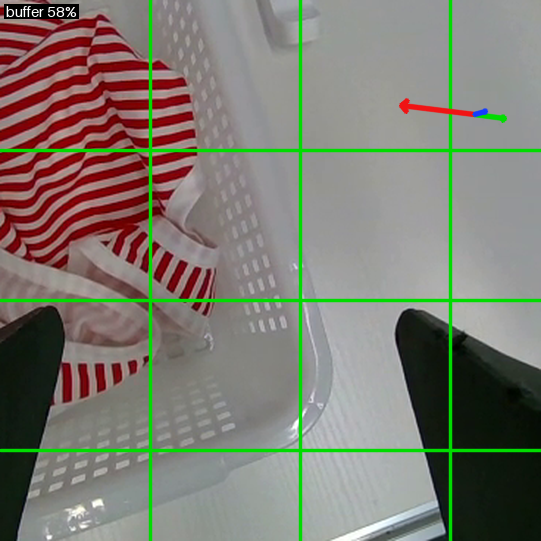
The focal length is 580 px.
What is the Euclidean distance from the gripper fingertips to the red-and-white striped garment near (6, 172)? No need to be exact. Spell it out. nineteen centimetres
